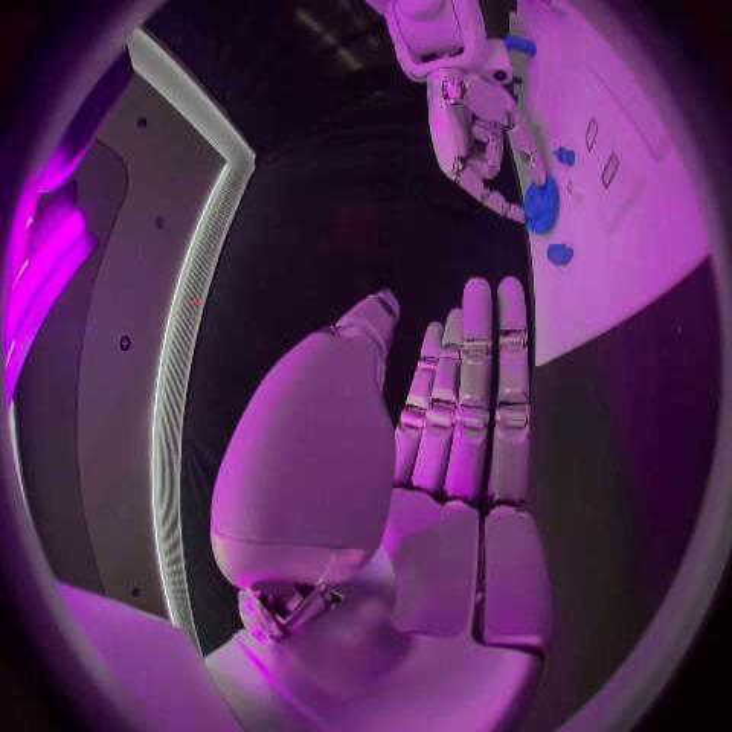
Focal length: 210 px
Question: From the camera's point of view, which is nearer: the point at (x=548, y=281) or the bright strip at (x=191, y=305)?
[A] the bright strip at (x=191, y=305) [B] the point at (x=548, y=281)
Answer: B

Question: From the camera's point of view, which is nearer: the point at (x=325, y=266) or the point at (x=227, y=299)?
[A] the point at (x=227, y=299) [B] the point at (x=325, y=266)
Answer: B

Question: From the camera's point of view, which is nearer: the point at (x=424, y=153) or the point at (x=546, y=328)?
[A] the point at (x=424, y=153) [B] the point at (x=546, y=328)
Answer: B

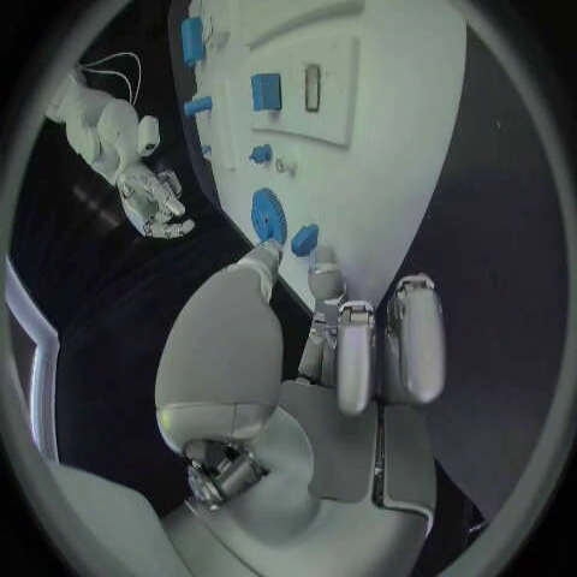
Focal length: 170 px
Question: From the camera's point of view, which is nearer: the point at (x=320, y=174) or the point at (x=380, y=172)?
[A] the point at (x=380, y=172) [B] the point at (x=320, y=174)
Answer: A

Question: From the camera's point of view, which is nearer: the peg at (x=303, y=239) or the point at (x=221, y=122)?
[A] the point at (x=221, y=122) [B] the peg at (x=303, y=239)
Answer: B

Question: From the camera's point of view, which is nearer: the point at (x=155, y=311) or the point at (x=381, y=289)?
[A] the point at (x=155, y=311) [B] the point at (x=381, y=289)
Answer: B

